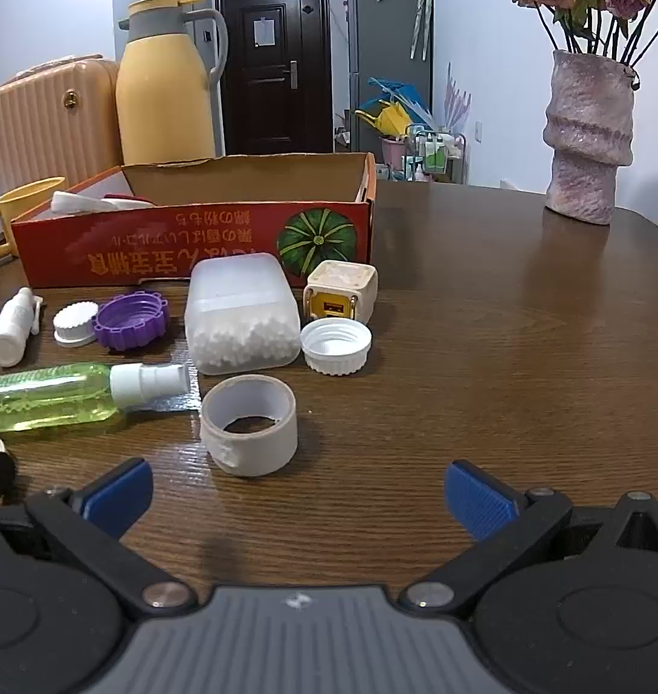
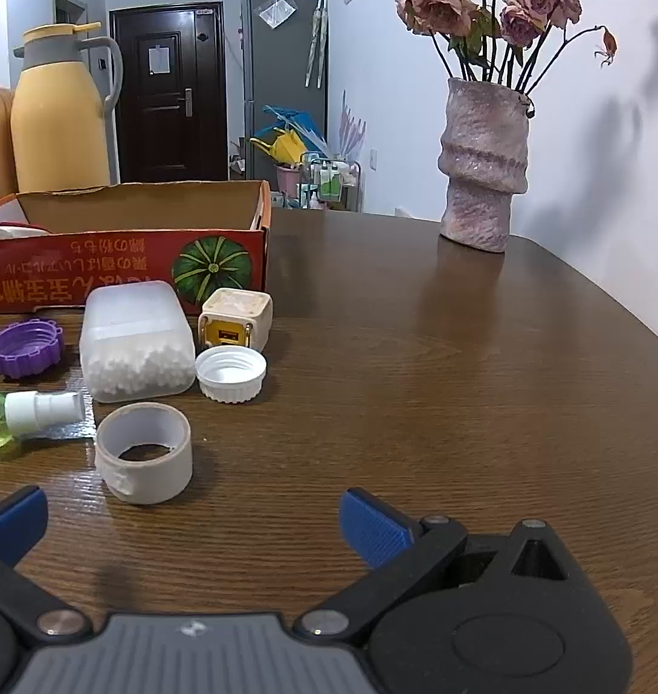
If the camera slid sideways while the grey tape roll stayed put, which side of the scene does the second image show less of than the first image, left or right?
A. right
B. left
B.
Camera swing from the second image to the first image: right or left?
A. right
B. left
B.
